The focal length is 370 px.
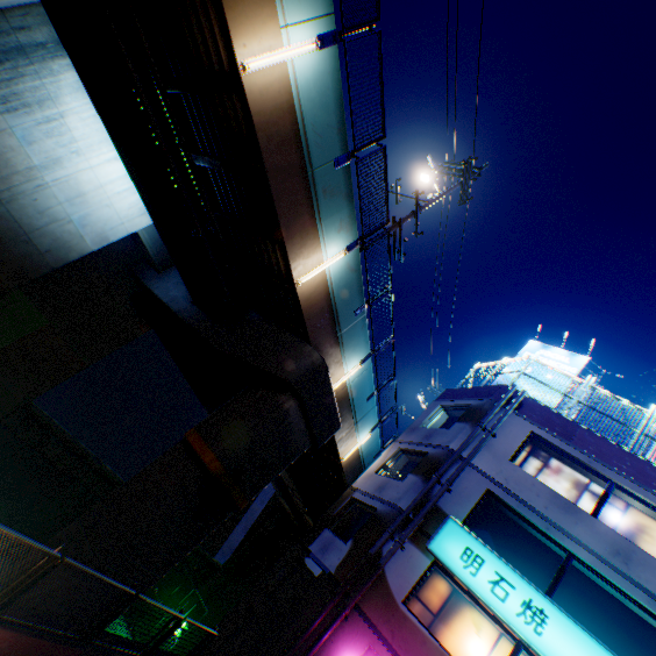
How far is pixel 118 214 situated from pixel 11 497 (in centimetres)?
1581

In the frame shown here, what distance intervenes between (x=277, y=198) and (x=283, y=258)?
234 cm

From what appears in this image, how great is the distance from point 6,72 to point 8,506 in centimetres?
1973

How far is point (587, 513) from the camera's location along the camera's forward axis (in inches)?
473

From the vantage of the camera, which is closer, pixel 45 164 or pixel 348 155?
pixel 348 155

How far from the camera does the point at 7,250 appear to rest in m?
12.6

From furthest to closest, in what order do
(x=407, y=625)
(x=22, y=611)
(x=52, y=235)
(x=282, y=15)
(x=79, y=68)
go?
(x=52, y=235)
(x=407, y=625)
(x=79, y=68)
(x=282, y=15)
(x=22, y=611)

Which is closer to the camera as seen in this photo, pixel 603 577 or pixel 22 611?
pixel 22 611

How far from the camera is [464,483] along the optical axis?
13.2 metres

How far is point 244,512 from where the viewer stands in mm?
41127

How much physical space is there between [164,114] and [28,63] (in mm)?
5764

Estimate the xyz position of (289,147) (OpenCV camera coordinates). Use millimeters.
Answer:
(-891, -4106, 8381)

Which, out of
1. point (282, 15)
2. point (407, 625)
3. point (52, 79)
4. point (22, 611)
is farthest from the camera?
point (52, 79)

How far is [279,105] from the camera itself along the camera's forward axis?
780cm

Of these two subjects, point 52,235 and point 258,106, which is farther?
point 52,235

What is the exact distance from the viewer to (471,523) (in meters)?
12.8

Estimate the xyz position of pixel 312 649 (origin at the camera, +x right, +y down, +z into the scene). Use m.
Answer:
(-0.44, 8.79, 10.26)

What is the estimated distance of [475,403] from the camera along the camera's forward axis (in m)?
15.9

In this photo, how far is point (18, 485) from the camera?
18.7 metres

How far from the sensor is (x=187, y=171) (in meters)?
10.4

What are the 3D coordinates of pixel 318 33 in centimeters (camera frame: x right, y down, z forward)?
(-21, -611, 765)

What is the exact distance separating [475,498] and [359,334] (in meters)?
6.80

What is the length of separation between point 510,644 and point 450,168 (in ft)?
54.4
